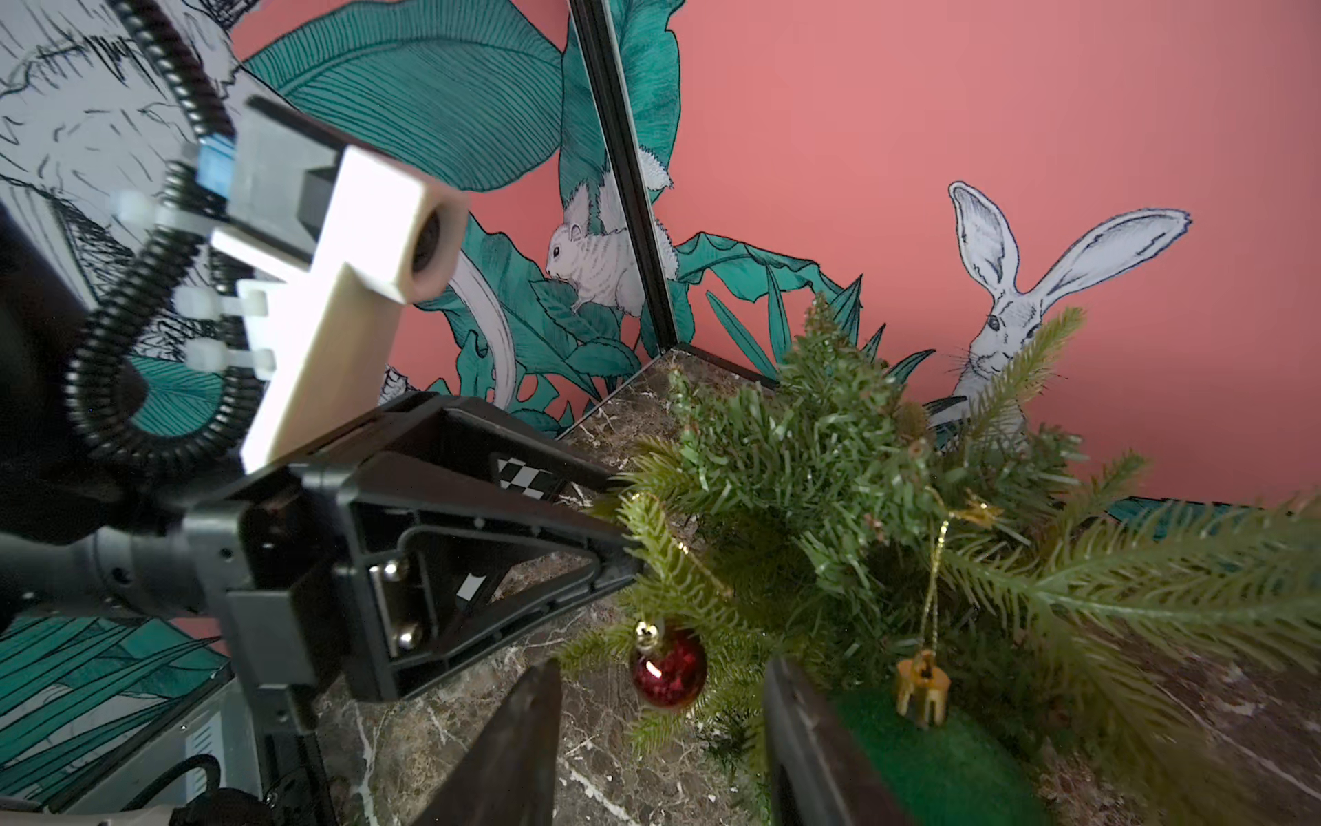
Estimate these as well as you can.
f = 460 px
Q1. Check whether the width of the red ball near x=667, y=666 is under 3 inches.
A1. yes

